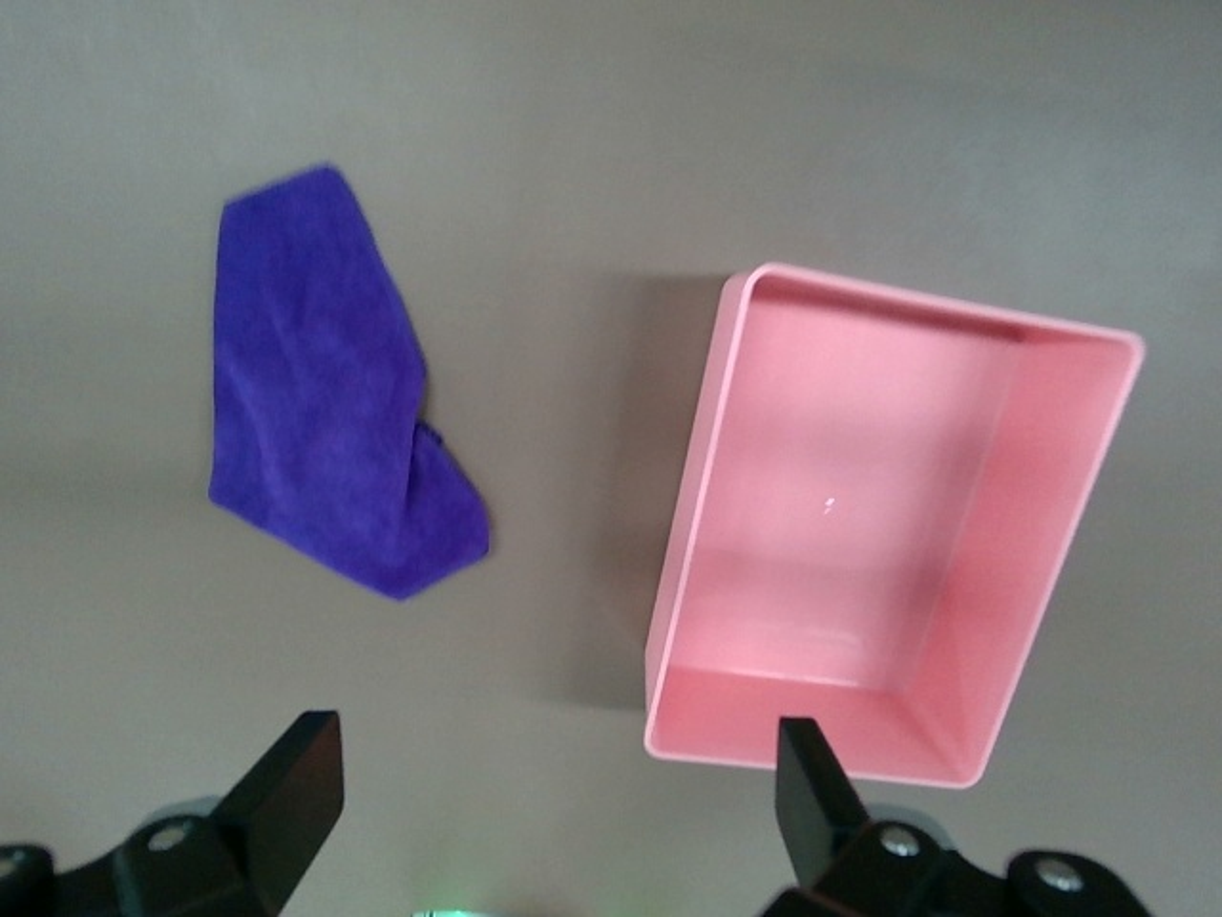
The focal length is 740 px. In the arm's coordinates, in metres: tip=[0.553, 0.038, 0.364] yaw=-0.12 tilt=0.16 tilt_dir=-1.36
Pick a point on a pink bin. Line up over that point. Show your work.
Pink bin: pixel (898, 449)
Spot straight below the gripper: (566, 409)
Gap right in the image ≈ 0.238 m
Gap up in the image ≈ -0.033 m
Image right, in the arm's axes = (cos(yaw), sin(yaw)) = (cos(-0.12), sin(-0.12)) = (0.993, -0.120)
Image up, in the arm's axes = (-sin(yaw), cos(yaw)) = (0.120, 0.993)
Move = gap right · image right + gap up · image up = 0.238 · (0.993, -0.120) + (-0.033) · (0.120, 0.993) = (0.232, -0.061) m
Goal = tip + move = (0.553, 0.038) + (0.232, -0.061) = (0.785, -0.023) m
Length of the move = √(0.232² + (-0.061)²) = 0.240 m
Already lined up (within 0.02 m)? 0.240 ≥ 0.02, so no
